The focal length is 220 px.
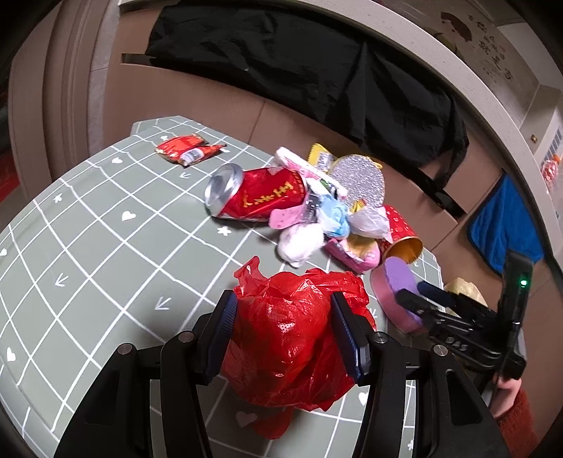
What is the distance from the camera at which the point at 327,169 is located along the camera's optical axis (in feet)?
1.03

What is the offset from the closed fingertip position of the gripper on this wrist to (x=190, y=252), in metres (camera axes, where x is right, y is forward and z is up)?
(-0.083, 0.054, 0.022)

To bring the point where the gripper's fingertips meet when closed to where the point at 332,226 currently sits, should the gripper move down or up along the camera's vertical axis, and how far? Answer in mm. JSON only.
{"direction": "up", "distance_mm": 47}

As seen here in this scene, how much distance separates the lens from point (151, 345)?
11.9cm

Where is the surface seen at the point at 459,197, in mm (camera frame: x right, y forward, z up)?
(335, 303, 76)

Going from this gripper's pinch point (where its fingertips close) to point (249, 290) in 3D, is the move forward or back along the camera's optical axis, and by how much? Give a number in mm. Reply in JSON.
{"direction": "back", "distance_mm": 19}

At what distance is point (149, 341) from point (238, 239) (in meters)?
0.13

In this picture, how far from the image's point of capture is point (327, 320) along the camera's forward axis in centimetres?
10.0

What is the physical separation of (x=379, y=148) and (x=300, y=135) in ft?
0.44

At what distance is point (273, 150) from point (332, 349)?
0.35m

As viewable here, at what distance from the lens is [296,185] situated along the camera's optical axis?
230 millimetres

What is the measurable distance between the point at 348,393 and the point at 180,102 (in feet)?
1.74

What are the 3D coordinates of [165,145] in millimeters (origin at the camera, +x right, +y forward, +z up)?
(-170, 261, 135)

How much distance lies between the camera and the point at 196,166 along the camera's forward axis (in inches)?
10.63

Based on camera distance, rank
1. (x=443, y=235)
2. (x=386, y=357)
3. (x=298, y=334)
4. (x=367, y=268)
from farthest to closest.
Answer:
1. (x=443, y=235)
2. (x=367, y=268)
3. (x=298, y=334)
4. (x=386, y=357)

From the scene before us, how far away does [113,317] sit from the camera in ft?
0.38

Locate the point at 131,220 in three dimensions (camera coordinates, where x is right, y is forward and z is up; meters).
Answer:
(-0.150, 0.176, 0.017)

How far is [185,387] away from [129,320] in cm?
11.4

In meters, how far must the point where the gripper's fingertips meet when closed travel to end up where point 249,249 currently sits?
0.09

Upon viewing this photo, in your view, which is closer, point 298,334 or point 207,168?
point 298,334

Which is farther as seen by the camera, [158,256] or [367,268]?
[367,268]

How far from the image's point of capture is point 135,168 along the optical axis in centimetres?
22.1

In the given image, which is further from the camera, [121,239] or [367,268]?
[367,268]

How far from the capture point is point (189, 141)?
284 mm

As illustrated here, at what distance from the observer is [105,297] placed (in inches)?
4.82

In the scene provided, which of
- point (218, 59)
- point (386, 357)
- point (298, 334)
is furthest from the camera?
point (218, 59)

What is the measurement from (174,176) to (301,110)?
0.22 metres
